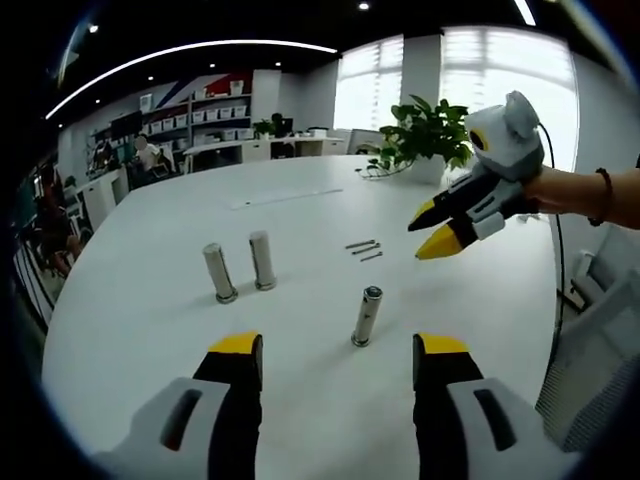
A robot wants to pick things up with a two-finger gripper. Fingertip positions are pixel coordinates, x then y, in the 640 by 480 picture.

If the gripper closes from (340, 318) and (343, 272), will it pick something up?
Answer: No

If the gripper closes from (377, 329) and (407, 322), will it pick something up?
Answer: No

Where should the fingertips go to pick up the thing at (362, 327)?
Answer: [[331, 314], [399, 320]]

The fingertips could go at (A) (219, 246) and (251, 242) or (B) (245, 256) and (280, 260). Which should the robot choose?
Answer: B

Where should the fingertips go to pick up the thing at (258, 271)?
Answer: [[242, 263], [280, 257]]

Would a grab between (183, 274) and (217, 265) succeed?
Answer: No

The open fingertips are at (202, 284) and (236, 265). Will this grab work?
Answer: Yes

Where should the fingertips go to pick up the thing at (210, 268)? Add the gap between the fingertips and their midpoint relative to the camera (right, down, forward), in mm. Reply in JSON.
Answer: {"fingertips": [[200, 279], [237, 267]], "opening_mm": 42, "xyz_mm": [-116, 31, 192]}

